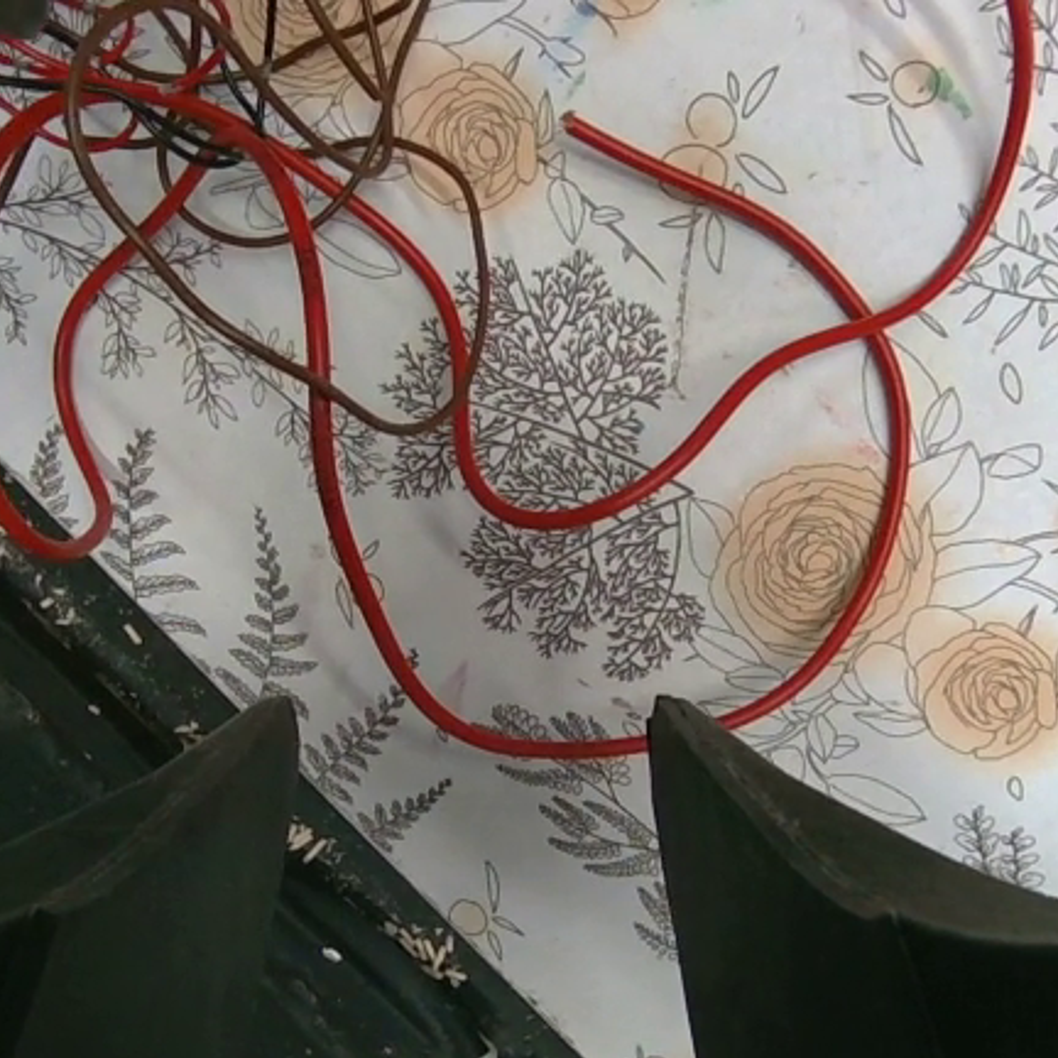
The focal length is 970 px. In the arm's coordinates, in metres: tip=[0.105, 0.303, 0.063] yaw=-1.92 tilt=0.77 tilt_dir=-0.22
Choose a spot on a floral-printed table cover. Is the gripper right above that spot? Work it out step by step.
Floral-printed table cover: pixel (1044, 699)
Spot straight below the gripper: (503, 666)
Offset right in the picture ≈ 0.106 m
Offset up in the picture ≈ -0.004 m
Picture right, in the arm's axes = (cos(yaw), sin(yaw)) = (cos(-1.92), sin(-1.92)) = (-0.342, -0.940)
Picture up, in the arm's axes = (-sin(yaw), cos(yaw)) = (0.940, -0.342)
Move = offset right · picture right + offset up · picture up = 0.106 · (-0.342, -0.940) + (-0.004) · (0.940, -0.342) = (-0.040, -0.098) m
Goal = tip + move = (0.105, 0.303) + (-0.040, -0.098) = (0.065, 0.205) m
Length of the move = √((-0.040)² + (-0.098)²) = 0.106 m
Lined up (within 0.02 m)? 0.106 ≥ 0.02, so no
